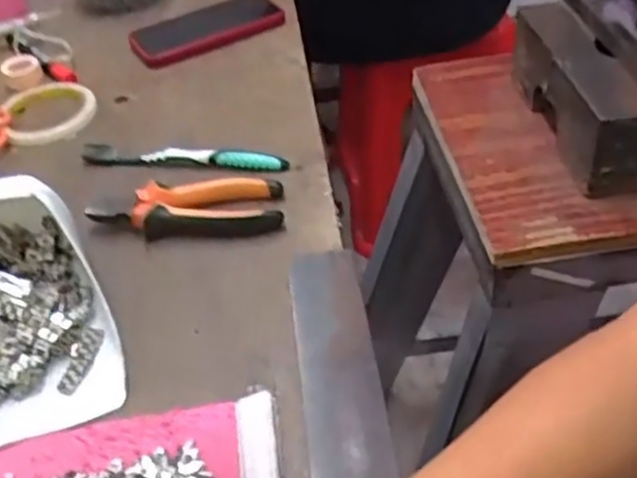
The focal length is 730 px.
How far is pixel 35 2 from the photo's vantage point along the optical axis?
949 millimetres

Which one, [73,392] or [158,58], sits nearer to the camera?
[73,392]

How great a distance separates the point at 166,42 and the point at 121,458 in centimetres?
54.9

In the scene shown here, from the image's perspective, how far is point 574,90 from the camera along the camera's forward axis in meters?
0.614

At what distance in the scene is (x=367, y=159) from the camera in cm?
154.2

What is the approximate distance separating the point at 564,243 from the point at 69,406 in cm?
39.0

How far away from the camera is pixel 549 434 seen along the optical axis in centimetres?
33.9

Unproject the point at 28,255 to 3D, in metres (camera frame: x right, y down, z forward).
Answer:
(-0.209, 0.012, 0.527)

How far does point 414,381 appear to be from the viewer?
1295 mm

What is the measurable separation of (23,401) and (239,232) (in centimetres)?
19.5

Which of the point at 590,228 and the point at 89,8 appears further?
the point at 89,8

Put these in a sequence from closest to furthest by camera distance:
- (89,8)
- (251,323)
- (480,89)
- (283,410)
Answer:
(283,410), (251,323), (480,89), (89,8)

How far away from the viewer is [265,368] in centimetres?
47.2

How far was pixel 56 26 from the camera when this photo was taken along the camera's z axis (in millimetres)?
832

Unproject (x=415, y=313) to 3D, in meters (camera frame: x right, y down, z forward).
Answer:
(0.140, 0.107, 1.046)

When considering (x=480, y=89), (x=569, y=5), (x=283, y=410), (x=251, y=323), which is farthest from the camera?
(x=480, y=89)

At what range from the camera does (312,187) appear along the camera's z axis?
0.606 m

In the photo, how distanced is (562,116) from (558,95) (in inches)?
0.79

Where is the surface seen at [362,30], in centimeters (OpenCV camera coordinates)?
(8.2, -39.1, 136.3)

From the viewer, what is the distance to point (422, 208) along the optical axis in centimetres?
90.9

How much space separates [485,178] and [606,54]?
0.153m

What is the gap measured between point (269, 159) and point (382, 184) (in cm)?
99.2

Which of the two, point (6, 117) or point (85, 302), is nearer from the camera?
point (85, 302)
